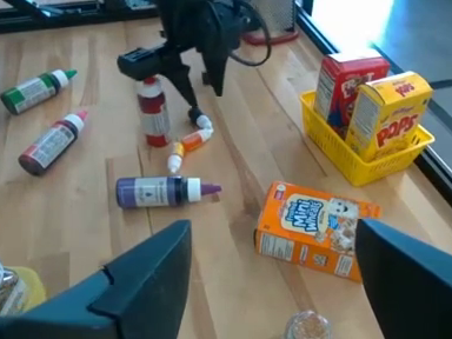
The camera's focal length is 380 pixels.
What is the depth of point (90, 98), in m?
0.605
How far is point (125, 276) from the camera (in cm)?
7.1
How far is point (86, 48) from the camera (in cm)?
71.2
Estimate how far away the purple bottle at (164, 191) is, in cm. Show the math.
True size ≈ 11.8 cm
Endpoints: (116, 193), (220, 189)
Apparent size = √((220 − 116)² + (193 − 189)²) = 104 px
Depth = focal length × true size / apparent size = 380 × 11.8 / 104 = 43.1 cm
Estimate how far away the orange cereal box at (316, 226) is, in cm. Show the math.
True size ≈ 8.2 cm
Endpoints: (305, 267), (326, 193)
Apparent size = √((326 − 305)² + (267 − 193)²) = 77 px
Depth = focal length × true size / apparent size = 380 × 8.2 / 77 = 40.5 cm
